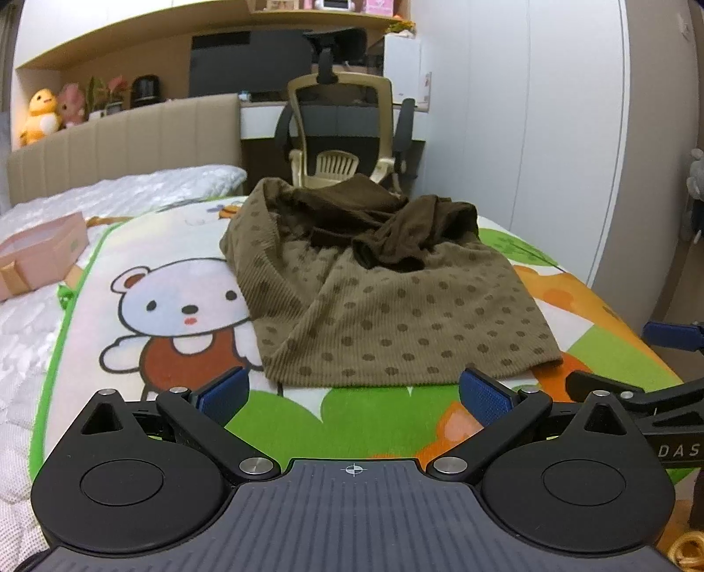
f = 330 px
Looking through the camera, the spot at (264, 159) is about 157.3 centimetres away.
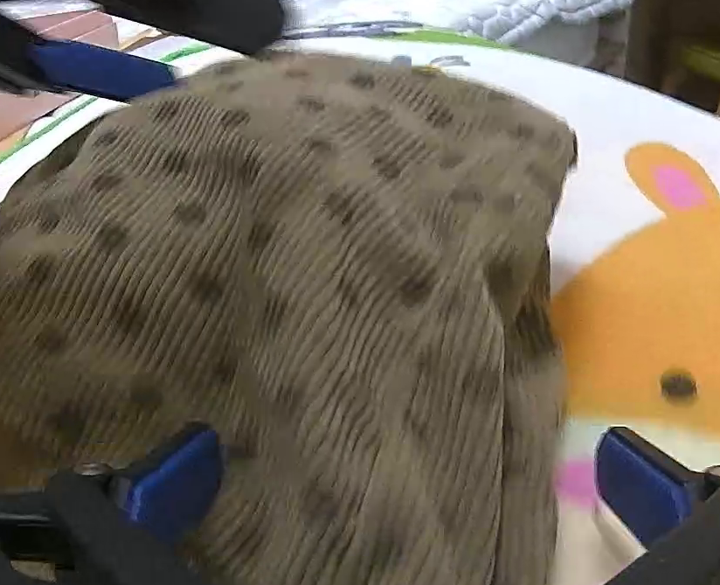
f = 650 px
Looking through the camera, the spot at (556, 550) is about 12.9 centimetres away.
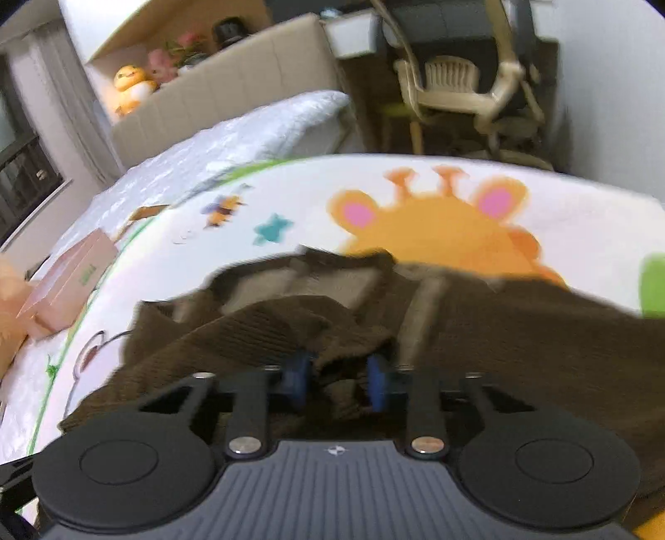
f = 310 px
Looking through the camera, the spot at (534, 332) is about 13.6 centimetres away.
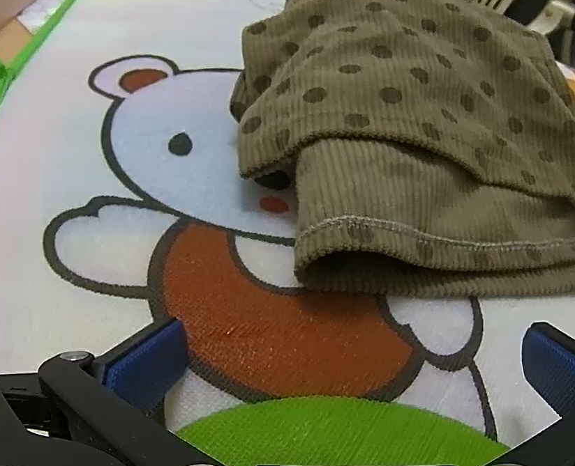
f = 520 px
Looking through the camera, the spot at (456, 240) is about 16.1 centimetres away.
